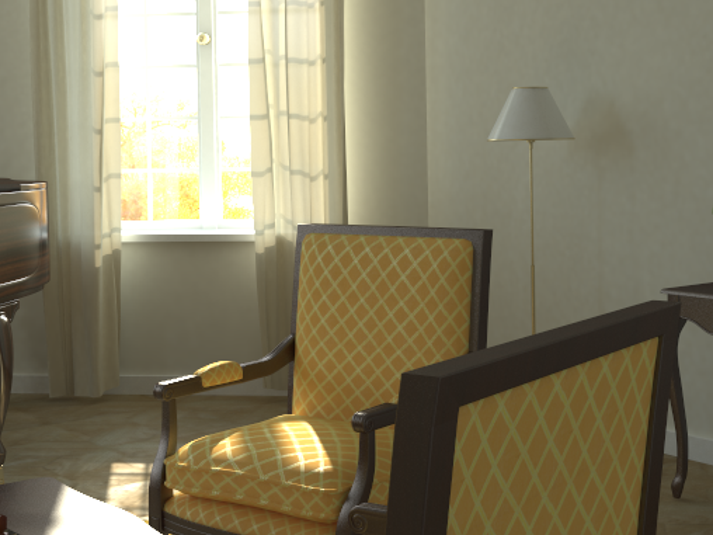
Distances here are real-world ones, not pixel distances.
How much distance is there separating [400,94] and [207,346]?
1.69 meters

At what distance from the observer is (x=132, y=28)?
6930 millimetres

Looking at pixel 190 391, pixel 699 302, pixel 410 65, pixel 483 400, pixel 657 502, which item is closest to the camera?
pixel 483 400

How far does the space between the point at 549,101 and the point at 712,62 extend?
704mm

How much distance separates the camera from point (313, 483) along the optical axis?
117 inches

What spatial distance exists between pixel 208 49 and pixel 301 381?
3.60 meters

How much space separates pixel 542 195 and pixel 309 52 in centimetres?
143

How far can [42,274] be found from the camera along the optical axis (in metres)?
5.28

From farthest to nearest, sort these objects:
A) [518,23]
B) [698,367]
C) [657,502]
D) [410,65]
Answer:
[410,65] → [518,23] → [698,367] → [657,502]

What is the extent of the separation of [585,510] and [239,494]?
158 centimetres

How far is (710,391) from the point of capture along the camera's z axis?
506 cm

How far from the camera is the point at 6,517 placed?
268cm

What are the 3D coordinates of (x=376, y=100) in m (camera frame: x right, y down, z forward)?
(0.11, -0.87, 6.43)

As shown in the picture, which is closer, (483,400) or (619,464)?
(483,400)

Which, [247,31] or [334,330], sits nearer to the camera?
[334,330]

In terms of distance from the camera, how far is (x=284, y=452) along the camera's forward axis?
3103mm

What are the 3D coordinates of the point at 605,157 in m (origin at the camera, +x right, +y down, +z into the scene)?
(1.09, -0.48, 5.41)

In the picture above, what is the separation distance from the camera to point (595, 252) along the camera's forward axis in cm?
551

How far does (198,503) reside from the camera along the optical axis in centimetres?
324

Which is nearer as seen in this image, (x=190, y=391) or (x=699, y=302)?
(x=190, y=391)

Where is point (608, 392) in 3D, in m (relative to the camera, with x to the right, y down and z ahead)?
(0.34, 0.17, 1.66)

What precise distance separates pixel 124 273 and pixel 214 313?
54cm

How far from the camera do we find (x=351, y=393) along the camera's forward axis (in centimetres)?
353
